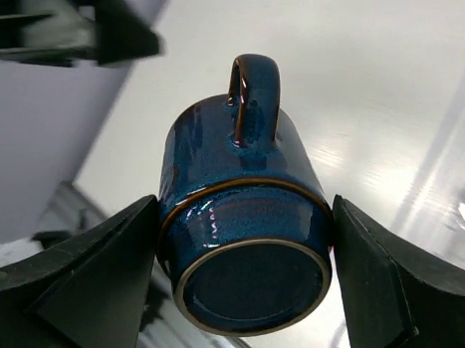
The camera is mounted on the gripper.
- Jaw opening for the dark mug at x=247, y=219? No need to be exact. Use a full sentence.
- Side to side, the width of the dark mug at x=247, y=219 is about 0.05 m.
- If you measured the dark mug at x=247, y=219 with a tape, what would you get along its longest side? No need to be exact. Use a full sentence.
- The physical length of the dark mug at x=247, y=219 comes to roughly 0.09 m.
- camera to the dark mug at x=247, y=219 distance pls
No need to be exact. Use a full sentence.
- Measured from the camera, the dark mug at x=247, y=219 is 0.11 m away.
